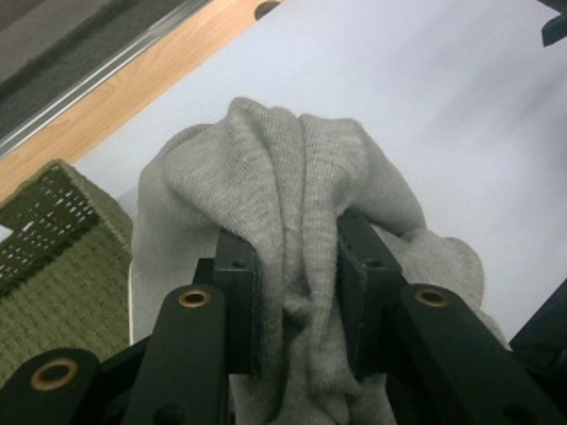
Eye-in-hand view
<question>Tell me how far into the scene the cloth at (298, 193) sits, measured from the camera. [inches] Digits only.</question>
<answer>3.7</answer>
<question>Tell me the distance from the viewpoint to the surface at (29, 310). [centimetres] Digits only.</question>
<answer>41.1</answer>
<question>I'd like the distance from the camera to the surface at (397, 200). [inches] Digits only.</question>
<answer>5.4</answer>
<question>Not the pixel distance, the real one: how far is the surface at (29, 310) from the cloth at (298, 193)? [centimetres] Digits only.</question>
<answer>44.6</answer>
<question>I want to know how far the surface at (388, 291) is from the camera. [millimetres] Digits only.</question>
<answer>80</answer>
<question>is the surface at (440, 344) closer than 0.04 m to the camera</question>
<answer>No.</answer>
